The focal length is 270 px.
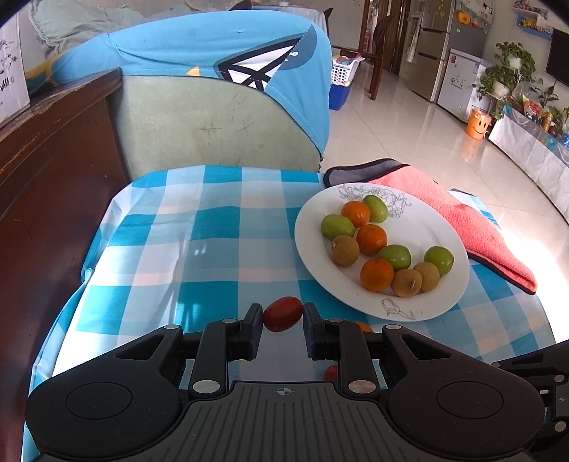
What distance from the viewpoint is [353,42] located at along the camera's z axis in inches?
128.82

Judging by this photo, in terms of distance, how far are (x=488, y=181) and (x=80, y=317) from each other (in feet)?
5.94

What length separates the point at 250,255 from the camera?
0.879ft

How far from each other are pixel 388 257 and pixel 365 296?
45 mm

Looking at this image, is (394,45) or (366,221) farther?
(394,45)

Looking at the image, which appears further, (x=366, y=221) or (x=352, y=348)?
(x=366, y=221)

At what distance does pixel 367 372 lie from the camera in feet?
0.22

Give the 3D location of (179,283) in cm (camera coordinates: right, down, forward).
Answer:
(-10.1, 3.6, 23.8)

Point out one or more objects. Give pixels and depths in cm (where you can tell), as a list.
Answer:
- dark wooden cabinet (53, 160)
- white plate (451, 284): 23.4 cm
- blue cover (201, 44): 24.8 cm
- red cherry tomato (282, 313): 13.9 cm

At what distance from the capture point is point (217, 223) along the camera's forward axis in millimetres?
300

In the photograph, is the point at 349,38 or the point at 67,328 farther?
the point at 349,38

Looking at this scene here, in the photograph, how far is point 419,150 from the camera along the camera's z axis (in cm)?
131.1

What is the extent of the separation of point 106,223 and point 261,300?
0.753ft

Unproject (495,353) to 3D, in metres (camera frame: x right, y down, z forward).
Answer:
(0.217, 0.112, 0.192)

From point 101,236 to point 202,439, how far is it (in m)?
0.32

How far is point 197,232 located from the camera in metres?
0.29

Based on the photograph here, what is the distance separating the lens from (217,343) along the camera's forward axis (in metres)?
0.08

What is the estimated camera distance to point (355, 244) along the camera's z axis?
0.25 meters
